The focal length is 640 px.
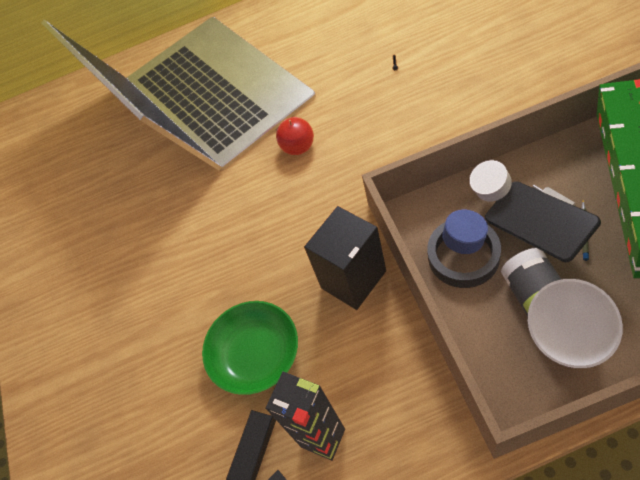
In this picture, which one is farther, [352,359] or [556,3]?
[556,3]

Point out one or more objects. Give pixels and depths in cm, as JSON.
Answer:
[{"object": "cap", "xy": [490, 181], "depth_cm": 87.3}, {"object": "bowl", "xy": [575, 323], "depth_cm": 74.1}]

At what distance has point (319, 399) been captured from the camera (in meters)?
0.663

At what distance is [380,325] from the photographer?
2.825ft

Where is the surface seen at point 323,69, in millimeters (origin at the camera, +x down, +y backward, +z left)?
(-301, -1126, -6)

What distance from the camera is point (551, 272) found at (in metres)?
0.793

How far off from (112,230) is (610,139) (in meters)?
0.749

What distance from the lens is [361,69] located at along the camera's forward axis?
1109 millimetres

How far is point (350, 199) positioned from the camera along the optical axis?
0.975 m

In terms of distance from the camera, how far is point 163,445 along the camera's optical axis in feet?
2.730

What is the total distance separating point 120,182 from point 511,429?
73.4cm

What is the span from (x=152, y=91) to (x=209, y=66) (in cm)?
11.3

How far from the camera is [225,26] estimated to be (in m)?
1.216

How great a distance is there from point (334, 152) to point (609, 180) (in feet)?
1.344

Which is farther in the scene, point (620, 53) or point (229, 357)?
point (620, 53)

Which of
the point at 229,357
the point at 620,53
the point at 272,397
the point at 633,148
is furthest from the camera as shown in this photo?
the point at 620,53

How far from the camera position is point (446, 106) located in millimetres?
1032

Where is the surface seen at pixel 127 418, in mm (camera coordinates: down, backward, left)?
(240, -860, 259)
